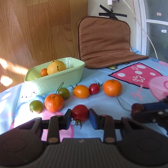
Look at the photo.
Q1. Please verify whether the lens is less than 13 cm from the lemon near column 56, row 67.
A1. Nope.

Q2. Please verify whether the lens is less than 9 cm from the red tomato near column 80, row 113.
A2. Nope.

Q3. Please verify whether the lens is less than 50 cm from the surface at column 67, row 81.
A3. Yep.

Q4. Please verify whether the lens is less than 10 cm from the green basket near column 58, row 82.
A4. Nope.

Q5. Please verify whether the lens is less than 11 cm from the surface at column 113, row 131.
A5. Yep.

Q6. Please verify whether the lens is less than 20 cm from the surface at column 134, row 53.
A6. Nope.

